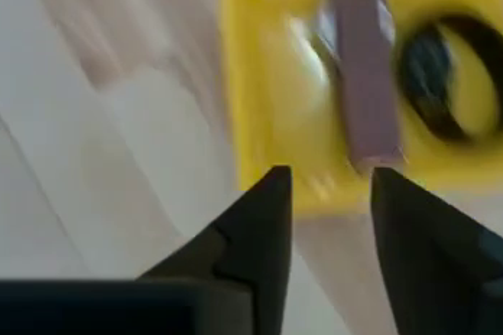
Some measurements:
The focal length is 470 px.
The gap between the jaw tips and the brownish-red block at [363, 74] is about 4.5 inches.
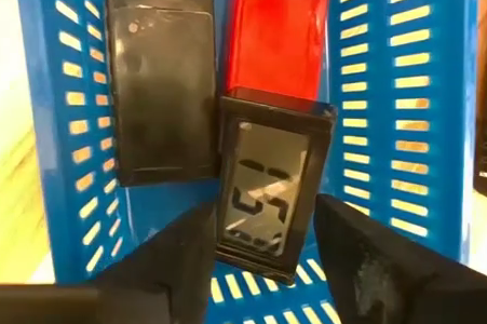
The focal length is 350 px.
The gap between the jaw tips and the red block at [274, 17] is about 2.4 inches.
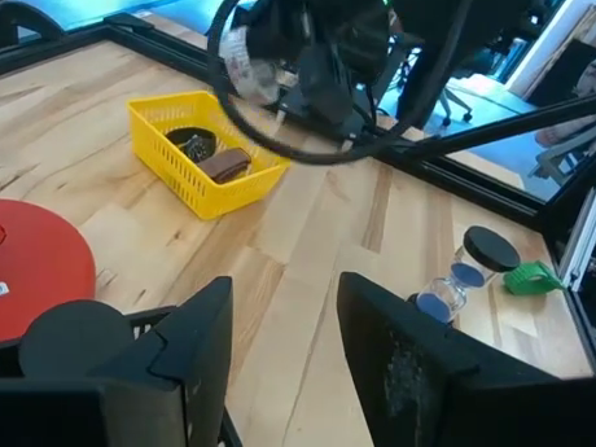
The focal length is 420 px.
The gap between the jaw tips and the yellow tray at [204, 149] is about 14.6 inches.
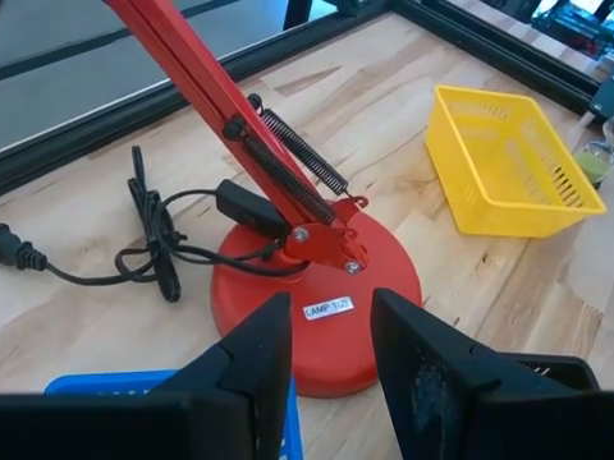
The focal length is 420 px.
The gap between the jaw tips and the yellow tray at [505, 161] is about 15.8 inches.
